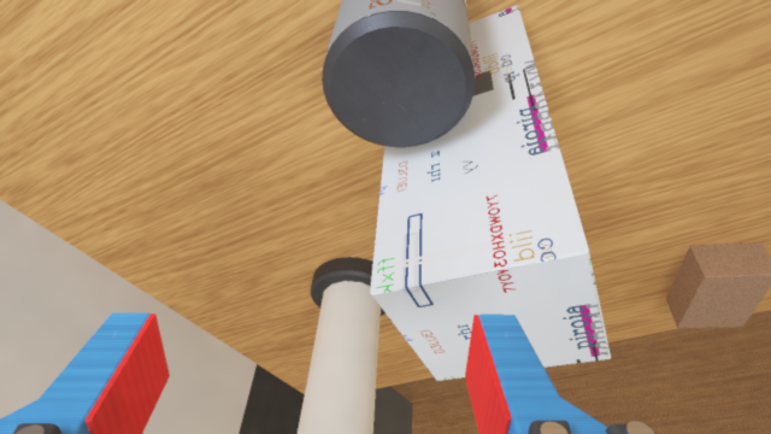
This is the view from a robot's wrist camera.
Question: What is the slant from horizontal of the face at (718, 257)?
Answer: Approx. 90 degrees.

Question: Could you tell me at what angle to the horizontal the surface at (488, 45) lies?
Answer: Approx. 90 degrees.

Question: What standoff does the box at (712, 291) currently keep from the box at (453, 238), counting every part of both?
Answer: Approx. 21.7 cm.

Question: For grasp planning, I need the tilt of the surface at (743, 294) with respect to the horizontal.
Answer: Approx. 0 degrees.

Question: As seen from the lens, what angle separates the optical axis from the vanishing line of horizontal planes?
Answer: Approx. 43 degrees.

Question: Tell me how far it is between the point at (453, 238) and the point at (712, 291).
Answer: Approx. 36.2 cm.

